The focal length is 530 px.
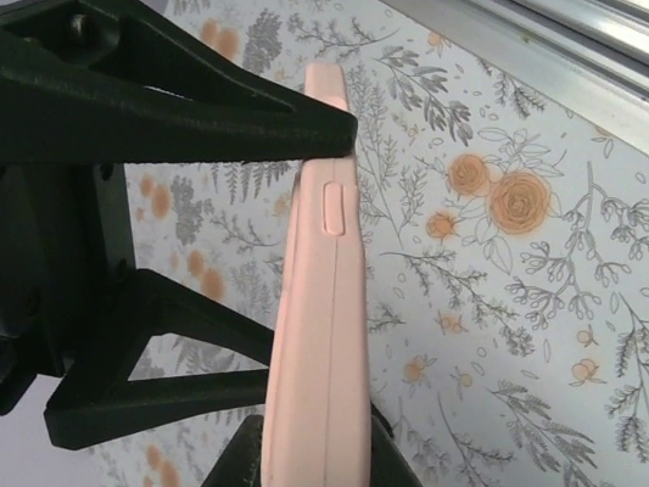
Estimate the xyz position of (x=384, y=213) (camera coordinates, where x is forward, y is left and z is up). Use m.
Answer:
(0.406, -0.045, 0.023)

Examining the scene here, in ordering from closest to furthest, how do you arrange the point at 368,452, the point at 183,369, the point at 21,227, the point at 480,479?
the point at 368,452, the point at 21,227, the point at 480,479, the point at 183,369

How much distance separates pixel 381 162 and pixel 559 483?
246 millimetres

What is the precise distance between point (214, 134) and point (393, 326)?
1.021 ft

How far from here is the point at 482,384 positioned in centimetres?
34.8

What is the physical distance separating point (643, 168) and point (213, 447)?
0.46 m

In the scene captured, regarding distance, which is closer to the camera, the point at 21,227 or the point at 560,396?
the point at 21,227

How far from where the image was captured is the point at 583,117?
313 millimetres

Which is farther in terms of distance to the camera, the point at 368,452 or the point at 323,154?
the point at 323,154

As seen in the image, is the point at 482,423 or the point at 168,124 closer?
the point at 168,124

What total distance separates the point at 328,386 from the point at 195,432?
551mm

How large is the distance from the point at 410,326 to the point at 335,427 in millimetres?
330

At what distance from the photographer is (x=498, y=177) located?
346 mm

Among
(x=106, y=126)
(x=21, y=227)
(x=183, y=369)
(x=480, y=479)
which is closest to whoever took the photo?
(x=106, y=126)

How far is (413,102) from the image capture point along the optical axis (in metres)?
0.39

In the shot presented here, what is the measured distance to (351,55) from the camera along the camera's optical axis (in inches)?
17.07

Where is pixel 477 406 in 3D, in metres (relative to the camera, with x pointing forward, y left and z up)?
(0.349, -0.101, -0.107)

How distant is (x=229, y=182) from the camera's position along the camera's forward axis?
537 millimetres

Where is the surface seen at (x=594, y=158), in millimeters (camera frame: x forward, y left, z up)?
(308, -155, 48)

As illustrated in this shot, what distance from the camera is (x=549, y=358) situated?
1.048ft

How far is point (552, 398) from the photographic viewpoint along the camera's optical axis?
0.32 m

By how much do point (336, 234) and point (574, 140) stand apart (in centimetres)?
27.3

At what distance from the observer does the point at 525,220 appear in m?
0.33
